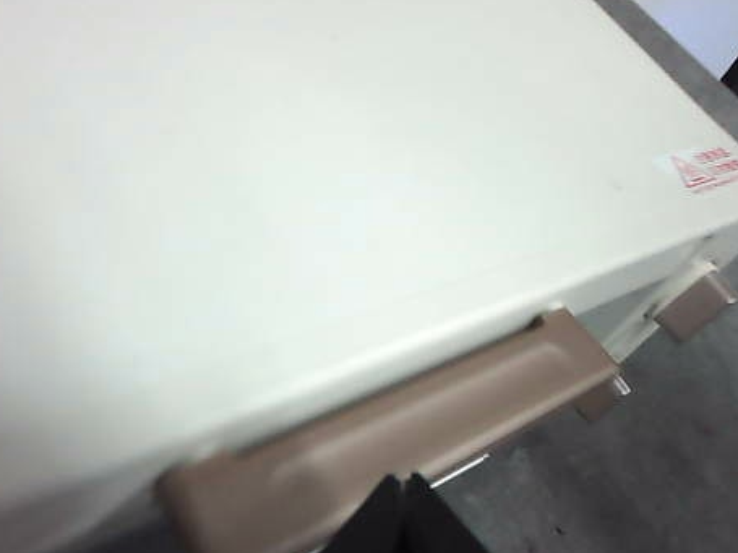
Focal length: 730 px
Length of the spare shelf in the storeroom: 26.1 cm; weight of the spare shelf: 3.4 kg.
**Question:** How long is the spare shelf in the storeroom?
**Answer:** The spare shelf in the storeroom is 26.1 cm long.

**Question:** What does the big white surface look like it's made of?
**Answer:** It looks like smooth painted metal or plastic.

**Question:** What's the camera depth reading for the spot at (394, 438) (centimeters)?
**Answer:** It's roughly 17.6 centimetres from the lens.

**Question:** Tell me how far into the scene pixel (373, 102) sits, measured from the camera. (in centimeters)
**Answer:** Pixel (373, 102) sits about 24.0 centimetres away.

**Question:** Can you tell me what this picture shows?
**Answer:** It shows a close, slightly blurry view of a large white panel with a brown bar-like part along its edge, a red-and-white warning sticker near a corner, a grey floor beyond, and a dark gripper tip at the bottom.

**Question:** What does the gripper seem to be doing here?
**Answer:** It seems to be approaching the brown, handle-like part on the edge of a white piece of equipment or furniture.

